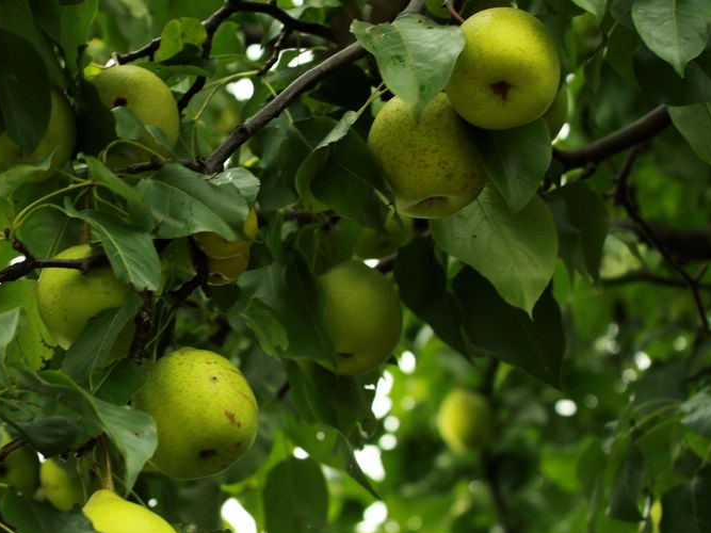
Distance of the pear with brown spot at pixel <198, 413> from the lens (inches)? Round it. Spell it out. Thirty-six inches
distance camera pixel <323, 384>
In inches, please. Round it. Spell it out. Forty-five inches
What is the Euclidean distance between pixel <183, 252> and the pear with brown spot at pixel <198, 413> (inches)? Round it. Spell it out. Five inches
